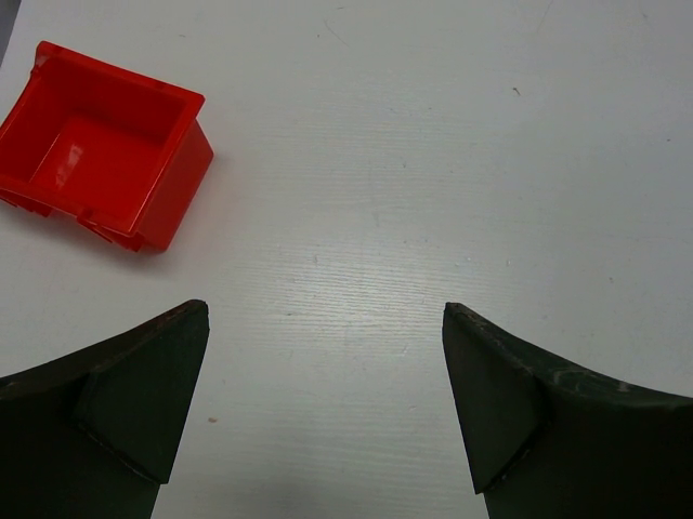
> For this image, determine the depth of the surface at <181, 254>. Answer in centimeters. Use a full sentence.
The camera sees the surface at <181, 254> at a depth of 36.6 centimeters.
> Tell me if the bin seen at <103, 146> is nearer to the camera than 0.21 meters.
No
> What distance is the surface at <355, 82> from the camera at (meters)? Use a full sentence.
The range from the camera to the surface at <355, 82> is 0.413 meters.
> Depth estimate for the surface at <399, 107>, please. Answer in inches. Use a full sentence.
From where the picture was taken, the surface at <399, 107> is about 16.0 inches away.
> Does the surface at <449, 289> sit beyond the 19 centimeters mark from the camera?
Yes
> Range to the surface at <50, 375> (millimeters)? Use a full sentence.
The camera sees the surface at <50, 375> at a depth of 82 millimeters.
